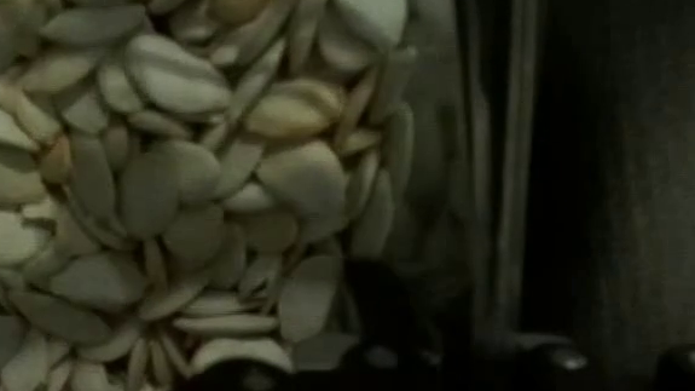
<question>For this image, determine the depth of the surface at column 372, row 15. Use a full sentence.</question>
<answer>The distance from the camera to the surface at column 372, row 15 is 17.4 cm.</answer>
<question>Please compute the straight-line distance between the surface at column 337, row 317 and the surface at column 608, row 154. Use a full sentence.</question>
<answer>A straight line from the surface at column 337, row 317 to the surface at column 608, row 154 would be 8.0 cm long.</answer>
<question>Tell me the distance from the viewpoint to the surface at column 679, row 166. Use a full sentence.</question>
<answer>In camera coordinates, the surface at column 679, row 166 has a depth of 21.7 cm.</answer>
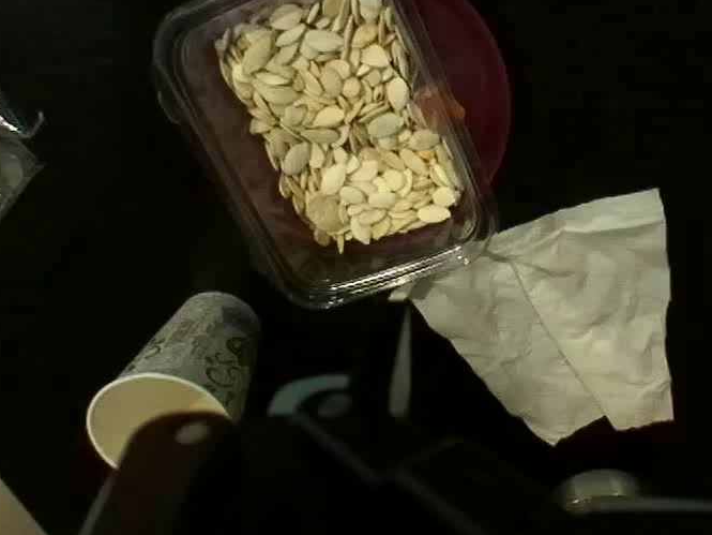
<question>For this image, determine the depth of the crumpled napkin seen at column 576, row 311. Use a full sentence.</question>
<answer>The distance from the camera to the crumpled napkin seen at column 576, row 311 is 53.1 cm.</answer>
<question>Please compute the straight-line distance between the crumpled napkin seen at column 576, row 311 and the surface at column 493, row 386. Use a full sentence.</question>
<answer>A straight line from the crumpled napkin seen at column 576, row 311 to the surface at column 493, row 386 would be 9.0 cm long.</answer>
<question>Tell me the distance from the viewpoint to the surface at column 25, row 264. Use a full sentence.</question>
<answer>In camera coordinates, the surface at column 25, row 264 has a depth of 57.9 cm.</answer>
